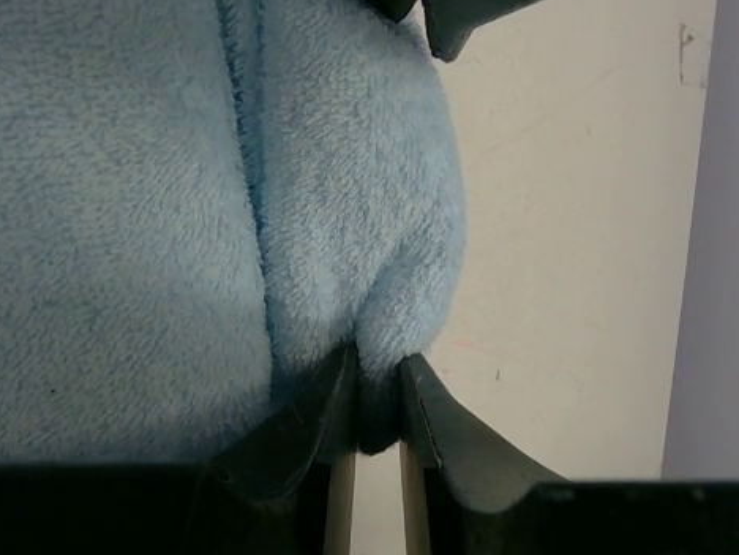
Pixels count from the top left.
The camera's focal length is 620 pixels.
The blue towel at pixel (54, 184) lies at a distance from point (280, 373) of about 0.059 m.
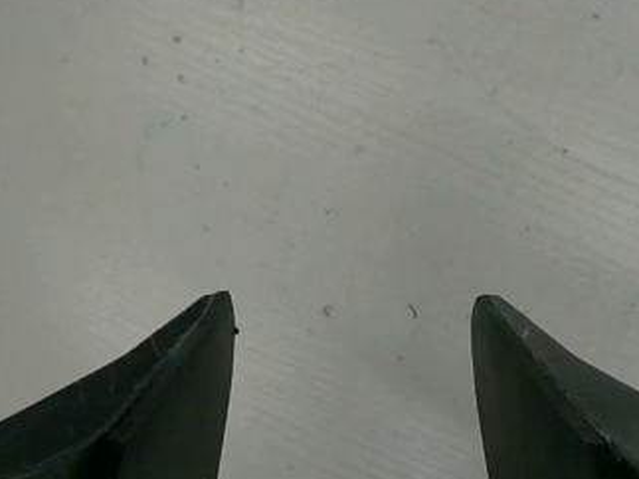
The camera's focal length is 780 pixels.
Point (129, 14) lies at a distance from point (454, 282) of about 0.169 m.
